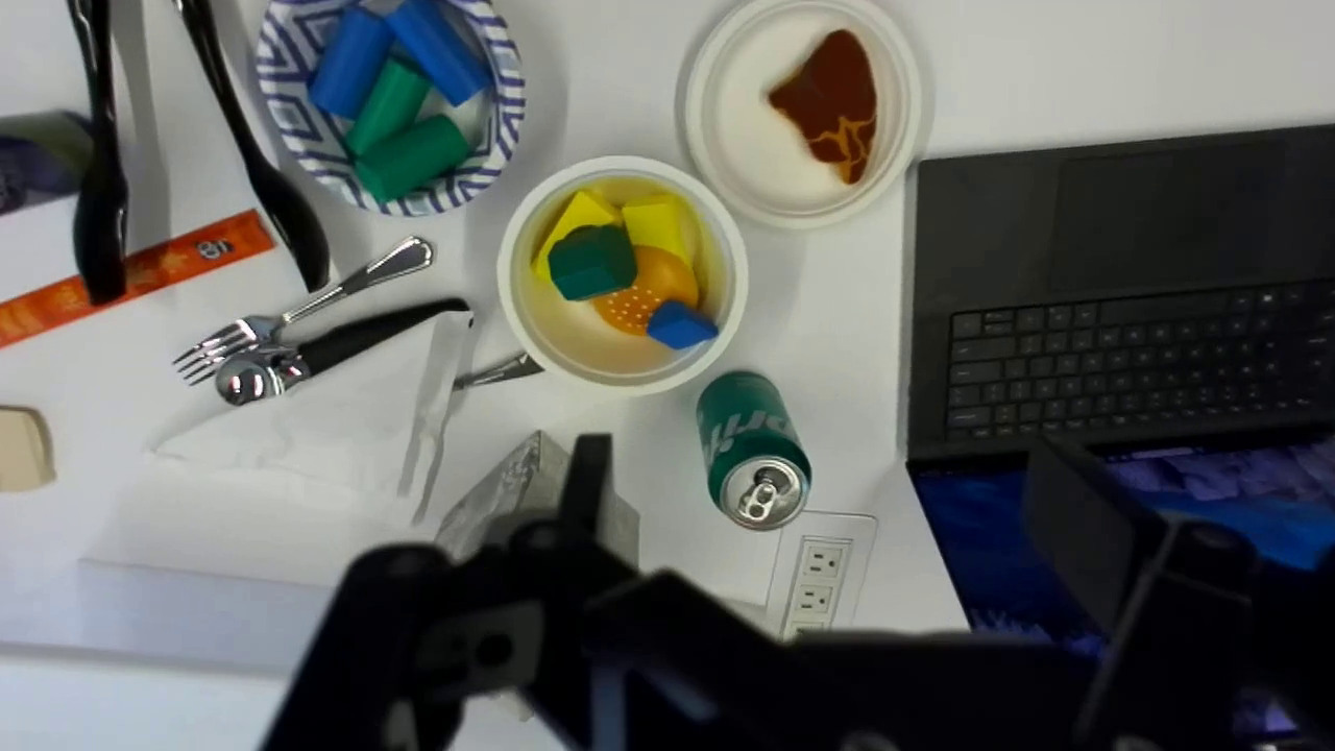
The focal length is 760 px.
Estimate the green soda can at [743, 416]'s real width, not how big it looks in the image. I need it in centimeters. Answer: 6.3 centimeters
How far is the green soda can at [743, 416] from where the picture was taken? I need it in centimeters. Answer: 51.0 centimeters
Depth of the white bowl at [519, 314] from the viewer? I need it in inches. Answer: 19.1 inches
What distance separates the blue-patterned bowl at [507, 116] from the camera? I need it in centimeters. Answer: 45.3 centimeters
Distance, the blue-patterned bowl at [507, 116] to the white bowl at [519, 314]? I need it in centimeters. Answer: 11.9 centimeters
